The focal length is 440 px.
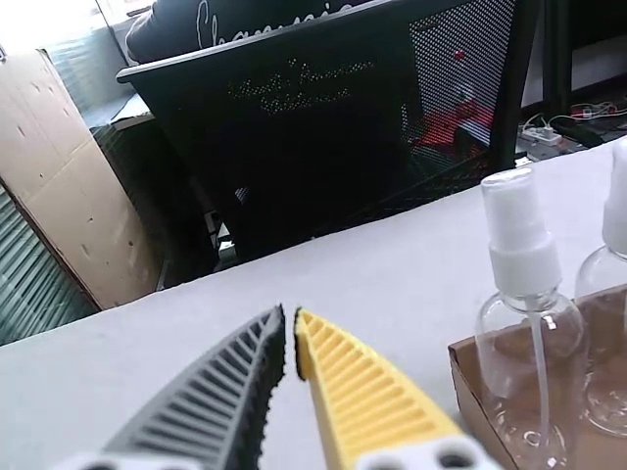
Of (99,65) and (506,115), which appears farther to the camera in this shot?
(99,65)

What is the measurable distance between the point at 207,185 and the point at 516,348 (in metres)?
0.468

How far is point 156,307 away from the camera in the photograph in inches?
16.21

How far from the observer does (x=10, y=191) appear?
2.515 feet

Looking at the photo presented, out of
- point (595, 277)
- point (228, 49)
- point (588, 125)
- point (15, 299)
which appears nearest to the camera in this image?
point (595, 277)

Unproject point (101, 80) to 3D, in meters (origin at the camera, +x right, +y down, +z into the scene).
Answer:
(-0.648, -0.477, 1.357)

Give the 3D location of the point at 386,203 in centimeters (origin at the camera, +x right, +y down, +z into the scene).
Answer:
(10.5, -4.8, 63.8)

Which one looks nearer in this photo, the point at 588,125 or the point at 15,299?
the point at 15,299

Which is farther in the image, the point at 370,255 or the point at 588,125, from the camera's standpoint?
the point at 588,125

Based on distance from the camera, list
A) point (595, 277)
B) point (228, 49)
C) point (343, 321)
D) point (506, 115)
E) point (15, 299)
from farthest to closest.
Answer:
point (15, 299), point (506, 115), point (228, 49), point (343, 321), point (595, 277)

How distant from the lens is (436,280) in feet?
1.145

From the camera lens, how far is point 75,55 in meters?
1.245

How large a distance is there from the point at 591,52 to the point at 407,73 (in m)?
1.602

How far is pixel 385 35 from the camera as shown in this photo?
1.551 ft

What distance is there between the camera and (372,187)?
2.037 ft

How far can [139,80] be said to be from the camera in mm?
459

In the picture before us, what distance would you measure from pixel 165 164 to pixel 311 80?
105.3 cm

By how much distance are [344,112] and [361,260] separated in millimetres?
219

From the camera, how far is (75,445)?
0.992ft

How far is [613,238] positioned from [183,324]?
319 mm

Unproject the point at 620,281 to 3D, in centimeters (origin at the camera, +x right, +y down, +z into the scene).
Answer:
(12.6, 1.8, 18.1)

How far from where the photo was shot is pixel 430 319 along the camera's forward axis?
317mm

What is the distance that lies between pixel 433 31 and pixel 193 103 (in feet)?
0.896
